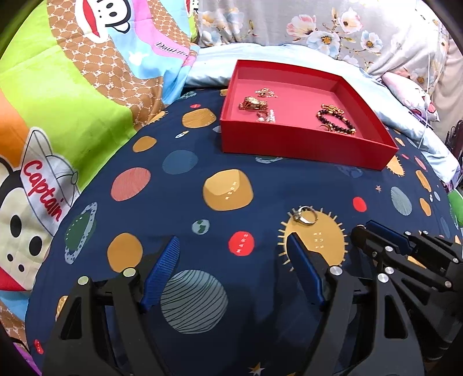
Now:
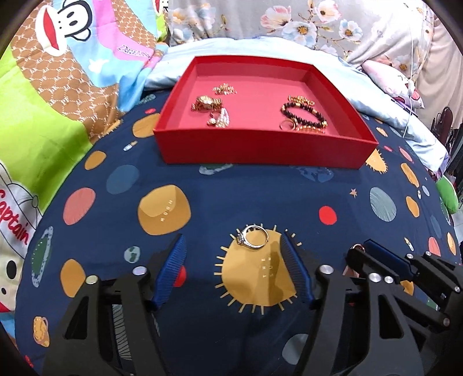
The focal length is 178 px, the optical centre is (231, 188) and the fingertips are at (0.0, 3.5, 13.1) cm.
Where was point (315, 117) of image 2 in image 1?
[345, 124]
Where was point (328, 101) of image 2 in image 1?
[355, 111]
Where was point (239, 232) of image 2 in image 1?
[295, 211]
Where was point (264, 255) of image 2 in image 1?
[315, 230]
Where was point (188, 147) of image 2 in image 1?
[249, 138]
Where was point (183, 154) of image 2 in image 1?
[242, 144]
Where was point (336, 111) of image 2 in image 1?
[362, 120]
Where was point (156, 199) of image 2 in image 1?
[221, 180]
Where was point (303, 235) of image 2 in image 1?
[342, 217]
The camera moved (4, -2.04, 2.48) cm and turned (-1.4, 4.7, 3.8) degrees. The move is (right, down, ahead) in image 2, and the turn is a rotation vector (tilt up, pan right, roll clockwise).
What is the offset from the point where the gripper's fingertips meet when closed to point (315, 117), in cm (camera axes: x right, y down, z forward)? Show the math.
In image 1: (345, 124)
Lens distortion: too large to triangulate
Estimated depth ≈ 24.0 cm
Right of the camera ≈ 13.1 cm
Down from the camera ≈ -11.0 cm
From the fingertips = (right, down, depth) - fingertips = (13.1, -11.0, 24.0) - (0.0, 3.5, 13.1) = (13.1, -14.5, 10.9) cm
Between the fingers? no
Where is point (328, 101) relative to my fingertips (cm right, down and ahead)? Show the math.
In image 1: (355, 111)
Lens distortion: too large to triangulate
Estimated depth ≈ 24.3 cm
Right of the camera ≈ 16.4 cm
Down from the camera ≈ -14.6 cm
From the fingertips = (right, down, depth) - fingertips = (16.4, -14.6, 24.3) - (0.0, 3.5, 13.1) = (16.4, -18.1, 11.2) cm
Between the fingers? no
